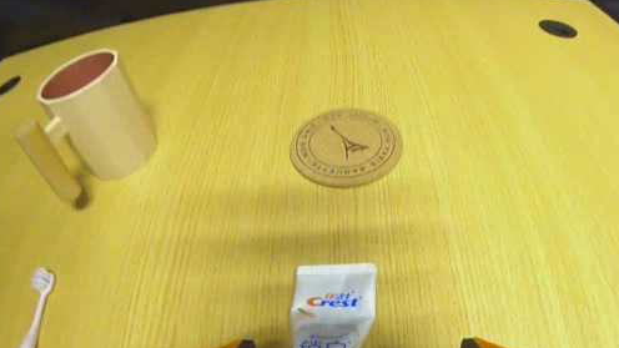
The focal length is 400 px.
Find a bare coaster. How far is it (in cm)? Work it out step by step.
Location: (346, 146)
Edge pixels: (291, 148), (402, 148)
Apparent size = 402 - 291 = 111 px
Actual size ~ 9.7 cm
Distance from the camera = focal length * actual size / apparent size = 400 * 9.7 / 111 = 35.0 cm
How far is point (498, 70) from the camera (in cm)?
42.1
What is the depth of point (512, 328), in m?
0.223
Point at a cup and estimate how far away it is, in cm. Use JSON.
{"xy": [96, 115], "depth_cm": 27.2}
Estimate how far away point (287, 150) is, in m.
0.350
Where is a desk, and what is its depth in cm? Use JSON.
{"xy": [549, 215], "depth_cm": 28.4}
